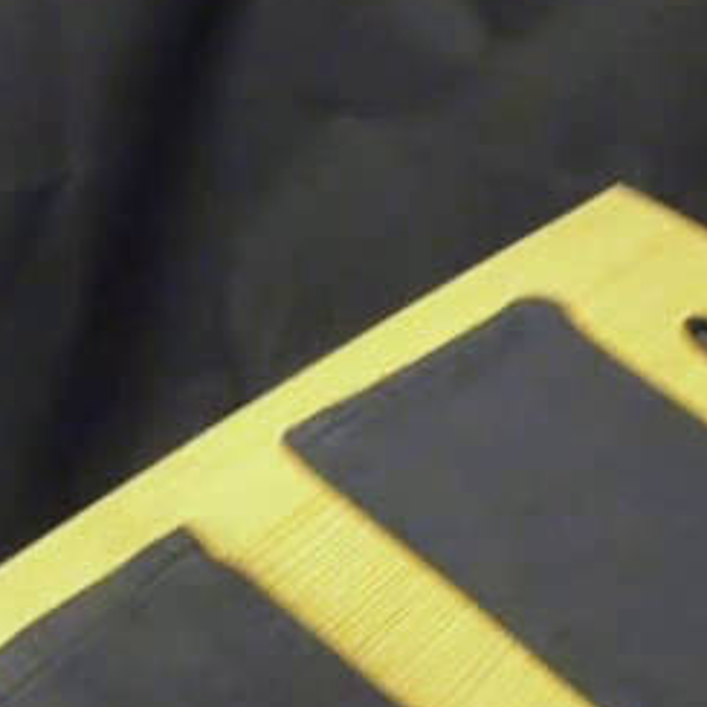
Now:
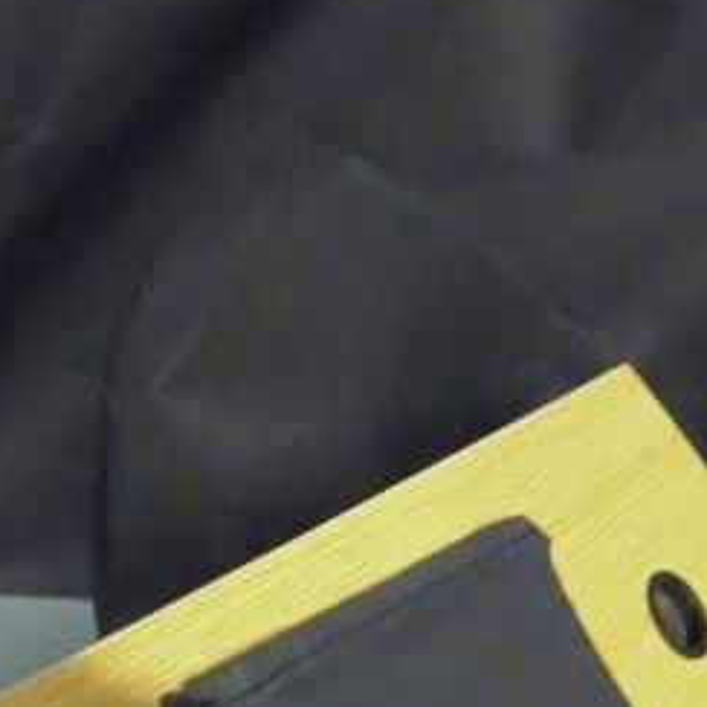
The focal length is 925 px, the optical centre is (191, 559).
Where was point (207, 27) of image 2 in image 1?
[173, 52]
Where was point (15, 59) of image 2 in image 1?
[44, 115]
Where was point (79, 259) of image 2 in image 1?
[166, 268]
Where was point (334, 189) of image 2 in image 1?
[335, 147]
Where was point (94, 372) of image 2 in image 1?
[220, 367]
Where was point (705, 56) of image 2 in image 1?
out of view
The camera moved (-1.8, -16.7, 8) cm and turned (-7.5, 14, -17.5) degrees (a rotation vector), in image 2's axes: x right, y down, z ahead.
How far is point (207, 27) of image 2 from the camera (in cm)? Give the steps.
Match in image 1: (173, 52)
Lens distortion: too large to triangulate
Depth by eye ≈ 48.1 cm
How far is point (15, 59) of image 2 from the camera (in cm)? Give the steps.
Match in image 1: (44, 115)
Lens distortion: too large to triangulate
Depth by eye ≈ 45.4 cm
